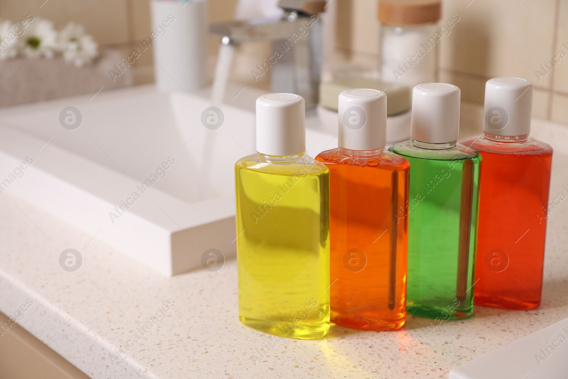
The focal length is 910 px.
[request] How long is the bottle with orange liquid seen at [367, 217], as best you can tell (m)? No need to be exact. Tell me briefly.
[reply] Somewhere around 0.14 m.
[request] How wide is the white bottle cap seen at [280, 124], so I know how far to open the claw (m)? No need to be exact. Tell me briefly.
[reply] 0.03 m, roughly.
[request] What does the bottle with yellow liquid seen at [282, 226] measure across (m)? No need to be exact. Tell me briefly.
[reply] It's about 0.05 m across.
[request] distance camera the bottle with orange liquid seen at [367, 217]
(in m) No need to be exact. Tell me briefly.
[reply] Close to 0.55 m.
